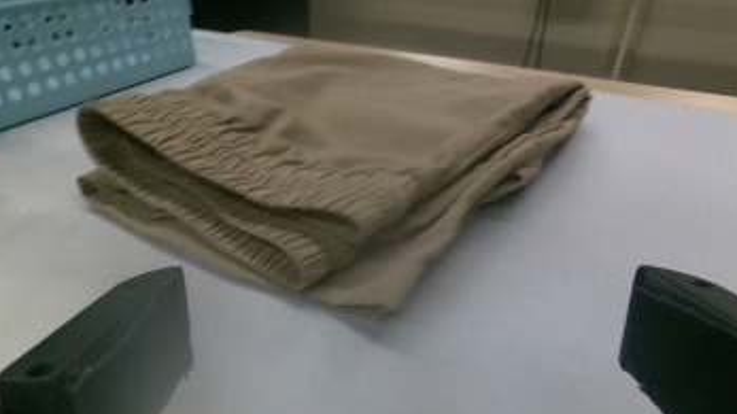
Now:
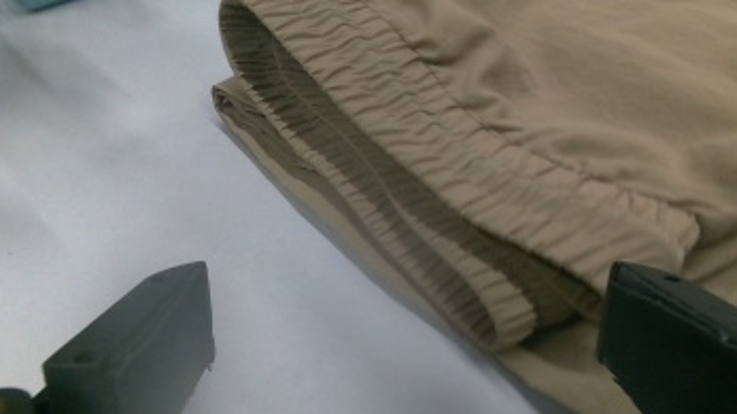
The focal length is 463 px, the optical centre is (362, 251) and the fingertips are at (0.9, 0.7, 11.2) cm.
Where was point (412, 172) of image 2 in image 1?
[226, 188]
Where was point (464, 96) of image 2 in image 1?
[267, 147]
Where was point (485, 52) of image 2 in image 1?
[280, 121]
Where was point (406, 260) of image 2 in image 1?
[238, 252]
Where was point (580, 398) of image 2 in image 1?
[363, 296]
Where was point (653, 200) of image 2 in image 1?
[388, 174]
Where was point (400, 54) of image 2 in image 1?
[217, 127]
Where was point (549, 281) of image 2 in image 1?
[330, 231]
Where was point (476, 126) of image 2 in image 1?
[278, 163]
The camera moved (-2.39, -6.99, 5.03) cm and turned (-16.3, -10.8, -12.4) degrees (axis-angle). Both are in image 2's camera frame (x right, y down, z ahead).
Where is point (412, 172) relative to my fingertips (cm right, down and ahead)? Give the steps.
In image 1: (226, 188)
Lens distortion: small
Without the rotation = (226, 188) rotated by (16.3, 10.8, 12.4) degrees = (341, 29)
Shift in y = 29 − 172 = -143 px
Pixels from centre = 29 − 251 = -222 px
Depth = (focal length × move down − pixels from centre × move ahead) / shift = (463 × (-6.99) − (-222) × 5.03) / (-143) = (-3236.37 − (-1116.66)) / (-143) = -2119.71 / (-143) = 14.8 cm
Right of the camera = (x − centre x) × depth / focal length = (412 − 362) × 14.8 / 463 = 1.6 cm
Down from the camera = (y − centre y) × depth / focal length = (172 − 251) × 14.8 / 463 = -2.5 cm
Offset = (right, down, depth) − fingertips = (1.6, -2.5, 14.8) − (0.9, 0.7, 11.2) = (0.7, -3.2, 3.6) cm
Between the fingers? no
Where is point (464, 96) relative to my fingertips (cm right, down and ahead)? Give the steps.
In image 1: (267, 147)
Lens distortion: small
Without the rotation = (267, 147) rotated by (16.3, 10.8, 12.4) degrees = (392, -12)
Shift in y = -12 − 96 = -108 px
Pixels from centre = -12 − 251 = -263 px
Depth = (focal length × move down − pixels from centre × move ahead) / shift = (463 × (-6.99) − (-263) × 5.03) / (-108) = (-3236.37 − (-1322.89)) / (-108) = -1913.48 / (-108) = 17.7 cm
Right of the camera = (x − centre x) × depth / focal length = (464 − 362) × 17.7 / 463 = 3.9 cm
Down from the camera = (y − centre y) × depth / focal length = (96 − 251) × 17.7 / 463 = -5.9 cm
Offset = (right, down, depth) − fingertips = (3.9, -5.9, 17.7) − (0.9, 0.7, 11.2) = (3.0, -6.6, 6.5) cm
Between the fingers? no
